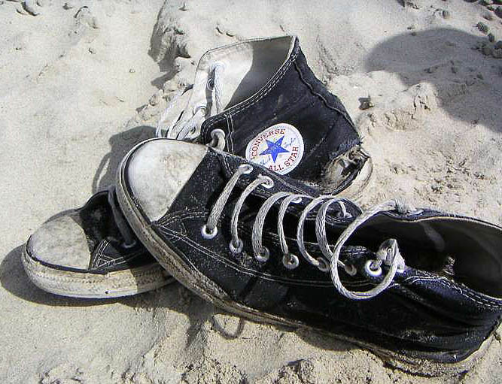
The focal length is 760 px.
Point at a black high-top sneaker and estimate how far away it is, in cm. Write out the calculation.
Position in the image: (237, 123)
Edges: (32, 279), (324, 87)
Apparent span = sqrt((324 - 32)**2 + (279 - 87)**2) = 349 px
Physical span ~ 28.2 cm
Distance from the camera = focal length * physical span / apparent span = 760 * 28.2 / 349 = 61.4 cm
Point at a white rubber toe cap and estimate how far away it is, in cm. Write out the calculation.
Position in the image: (161, 173)
Edges: (138, 202), (186, 143)
Apparent span = sqrt((186 - 138)**2 + (202 - 143)**2) = 76 px
Physical span ~ 5.3 cm
Distance from the camera = focal length * physical span / apparent span = 760 * 5.3 / 76 = 53.0 cm
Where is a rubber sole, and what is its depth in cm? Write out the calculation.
Position in the image: (260, 316)
Edges: (119, 202), (465, 370)
Apparent span = sqrt((465 - 119)**2 + (370 - 202)**2) = 385 px
Physical span ~ 26.6 cm
Distance from the camera = focal length * physical span / apparent span = 760 * 26.6 / 385 = 52.5 cm
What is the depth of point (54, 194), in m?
0.680
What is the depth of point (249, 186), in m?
0.519
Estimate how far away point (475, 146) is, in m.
0.670
